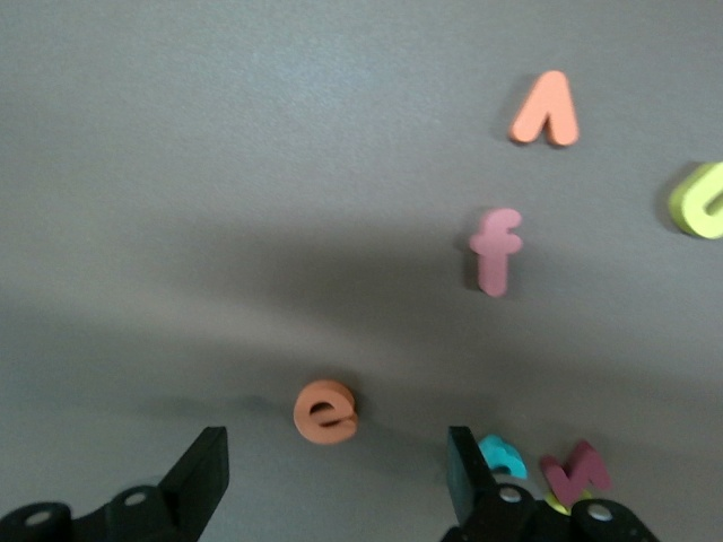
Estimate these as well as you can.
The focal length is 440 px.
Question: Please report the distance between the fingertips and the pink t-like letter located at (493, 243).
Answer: That's about 9.4 centimetres.

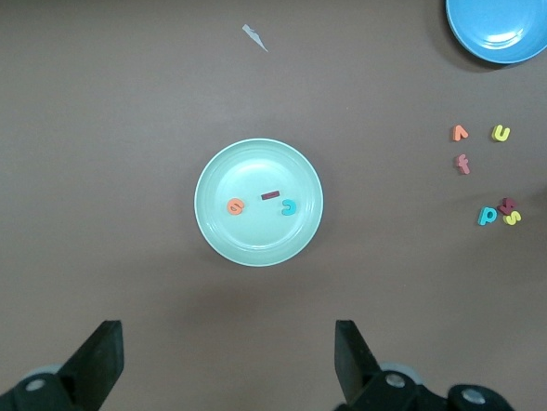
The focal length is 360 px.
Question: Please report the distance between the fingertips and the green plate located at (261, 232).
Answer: That's about 41.2 centimetres.

